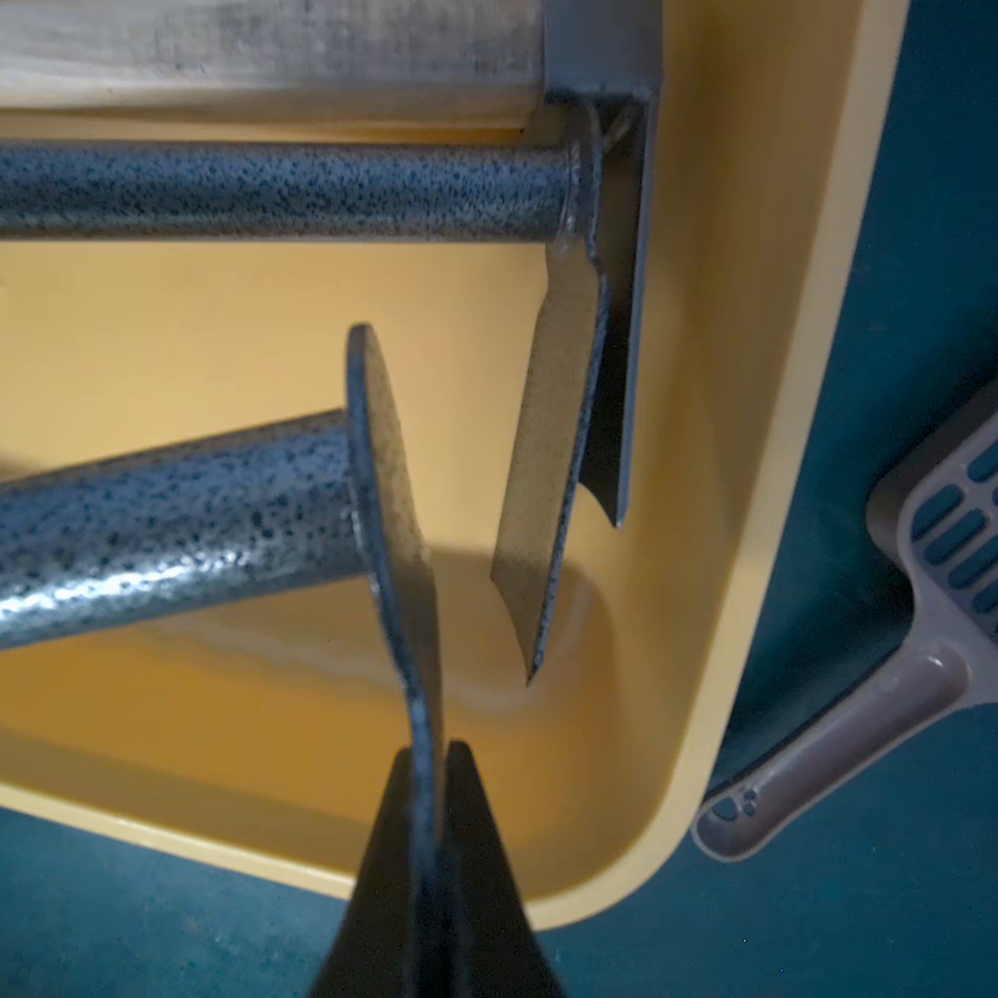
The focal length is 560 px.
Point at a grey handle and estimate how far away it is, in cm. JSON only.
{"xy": [916, 688], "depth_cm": 16.3}
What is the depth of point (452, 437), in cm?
18.7
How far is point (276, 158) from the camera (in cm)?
12.6
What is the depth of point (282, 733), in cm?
17.2
